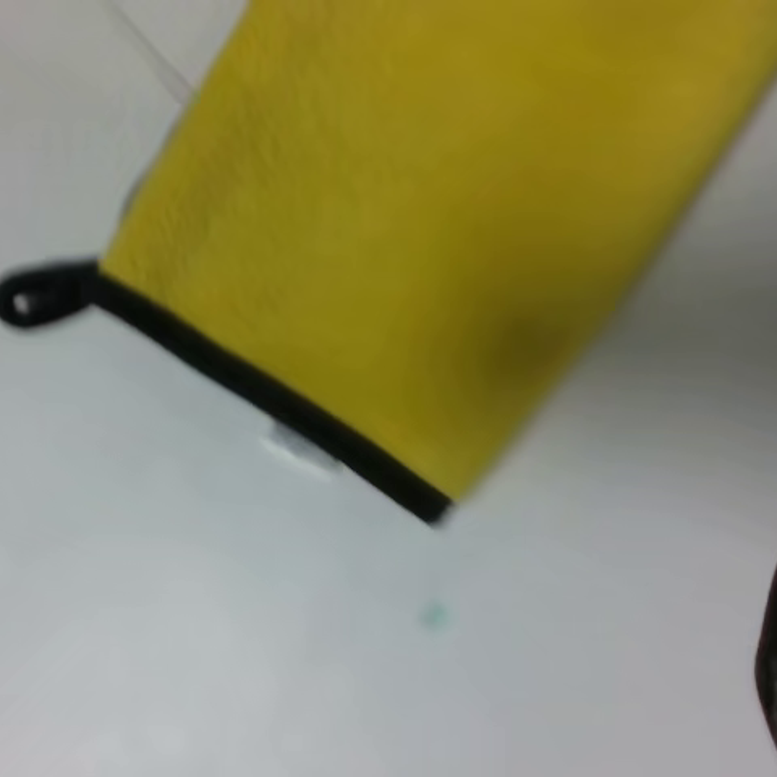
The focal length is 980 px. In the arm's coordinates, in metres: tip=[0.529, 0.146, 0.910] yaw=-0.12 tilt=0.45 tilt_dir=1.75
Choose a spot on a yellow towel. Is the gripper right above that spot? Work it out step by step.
Yellow towel: pixel (407, 198)
Going straight down, the gripper lands at: (402, 514)
Offset right in the picture ≈ 0.003 m
Offset up in the picture ≈ 0.090 m
Picture right, in the arm's axes = (cos(yaw), sin(yaw)) = (cos(-0.12), sin(-0.12)) = (0.993, -0.120)
Picture up, in the arm's axes = (-sin(yaw), cos(yaw)) = (0.120, 0.993)
Move = offset right · picture right + offset up · picture up = 0.003 · (0.993, -0.120) + 0.090 · (0.120, 0.993) = (0.014, 0.089) m
Goal = tip + move = (0.529, 0.146) + (0.014, 0.089) = (0.543, 0.235) m
Distance to move = √(0.014² + 0.089²) = 0.090 m
Lined up (within 0.02 m)? 0.090 ≥ 0.02, so no
